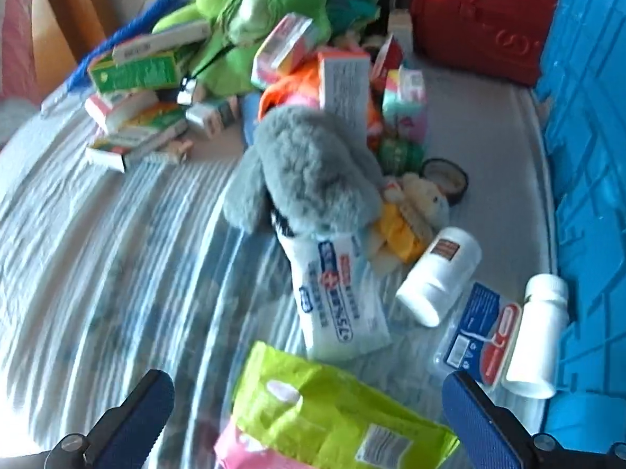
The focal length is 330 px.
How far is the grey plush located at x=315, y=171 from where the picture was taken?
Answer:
21.8 cm
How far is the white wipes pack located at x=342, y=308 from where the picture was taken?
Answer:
24.9 cm
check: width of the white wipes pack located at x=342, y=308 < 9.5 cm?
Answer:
yes
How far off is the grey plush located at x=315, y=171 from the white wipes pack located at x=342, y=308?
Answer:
10.4 cm
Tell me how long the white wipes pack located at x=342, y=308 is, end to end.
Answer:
9.9 cm
